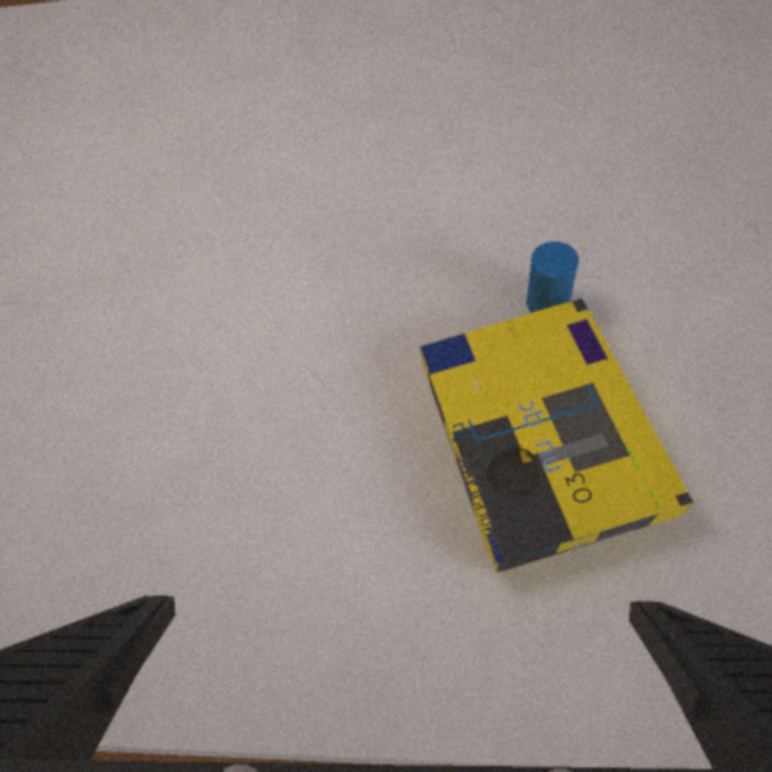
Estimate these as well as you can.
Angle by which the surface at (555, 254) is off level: 0°
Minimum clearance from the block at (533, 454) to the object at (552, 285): 0.005 m
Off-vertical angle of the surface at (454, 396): 90°
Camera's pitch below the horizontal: 60°
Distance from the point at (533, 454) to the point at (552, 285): 0.096 m
